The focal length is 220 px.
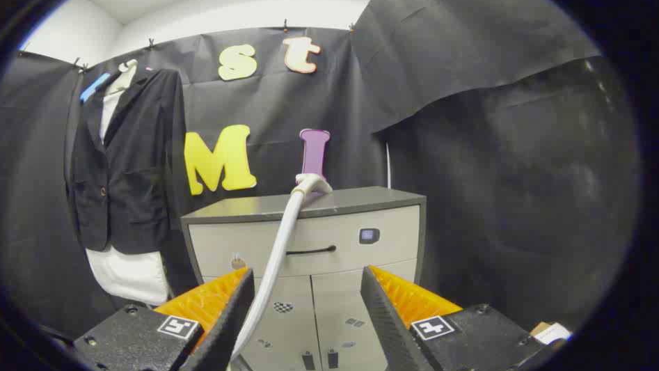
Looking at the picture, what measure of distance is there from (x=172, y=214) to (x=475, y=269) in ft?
2.919

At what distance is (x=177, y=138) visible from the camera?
505mm

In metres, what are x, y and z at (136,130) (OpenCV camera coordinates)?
(-0.522, -0.172, 0.421)

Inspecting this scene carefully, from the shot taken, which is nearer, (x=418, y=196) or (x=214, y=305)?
(x=214, y=305)

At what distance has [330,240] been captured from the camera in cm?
44.0

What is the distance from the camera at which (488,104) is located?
0.446 metres

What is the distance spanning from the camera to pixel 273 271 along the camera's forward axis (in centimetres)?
34.9

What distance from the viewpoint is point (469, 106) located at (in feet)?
1.677

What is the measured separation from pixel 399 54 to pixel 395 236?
710 millimetres

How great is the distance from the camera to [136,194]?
0.411 m

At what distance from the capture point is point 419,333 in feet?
0.211

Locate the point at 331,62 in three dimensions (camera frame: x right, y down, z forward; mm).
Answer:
(23, -721, 991)

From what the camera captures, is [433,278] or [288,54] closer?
[433,278]

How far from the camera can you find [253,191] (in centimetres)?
95.1

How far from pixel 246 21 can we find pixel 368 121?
1.029 meters

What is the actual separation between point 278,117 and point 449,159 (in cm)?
74.4

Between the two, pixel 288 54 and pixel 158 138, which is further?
pixel 288 54

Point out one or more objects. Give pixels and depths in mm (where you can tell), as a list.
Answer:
- grey cabinet [250,207]
- dark handle [311,250]: 433 mm
- dark jacket [129,159]: 410 mm
- white shirt [132,275]
